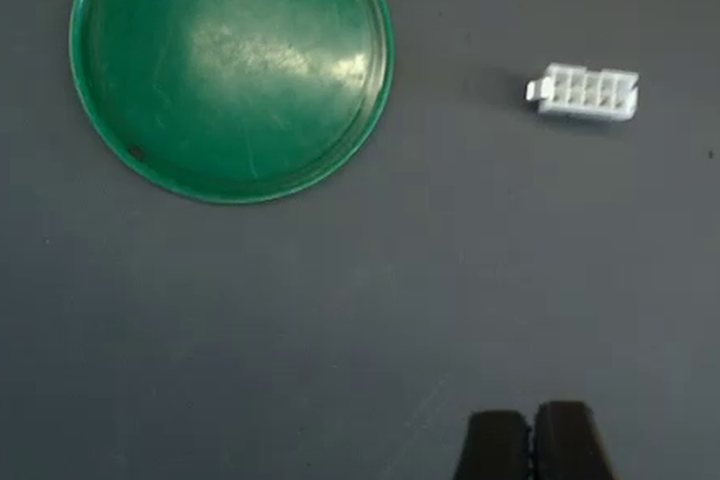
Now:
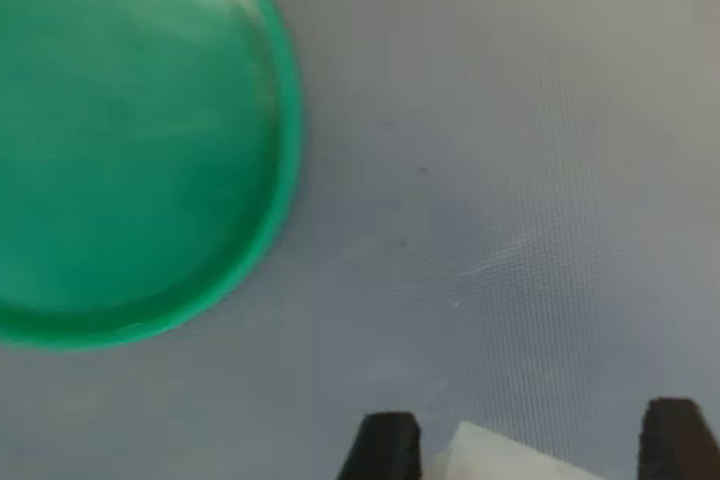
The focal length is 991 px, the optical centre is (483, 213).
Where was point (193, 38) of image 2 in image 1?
out of view
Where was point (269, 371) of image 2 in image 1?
[378, 197]
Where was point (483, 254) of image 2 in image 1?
[489, 87]
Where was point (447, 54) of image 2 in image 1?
out of view
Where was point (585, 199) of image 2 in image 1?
[539, 36]
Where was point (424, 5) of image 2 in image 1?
out of view
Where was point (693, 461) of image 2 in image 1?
on the gripper
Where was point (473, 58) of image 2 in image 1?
out of view
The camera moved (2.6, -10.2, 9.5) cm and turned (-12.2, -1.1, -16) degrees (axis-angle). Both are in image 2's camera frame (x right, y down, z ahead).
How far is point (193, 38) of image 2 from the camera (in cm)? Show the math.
Match in image 1: out of view, so can't triangulate
Depth ~ 16.6 cm
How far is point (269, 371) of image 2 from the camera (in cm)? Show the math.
Match in image 1: (378, 197)
Lens distortion: small
Without the rotation = (378, 197) rotated by (12.2, 1.1, 16) degrees = (433, -42)
Disparity in y = -42 - 371 = -413 px
Pixels from centre = -42 - 213 = -255 px
Depth = (focal length * move down - pixels from centre * move ahead) / disparity = (991 * (-10.2) - (-255) * 9.5) / (-413) = (-10108.2 - (-2422.5)) / (-413) = -7685.7 / (-413) = 18.6 cm
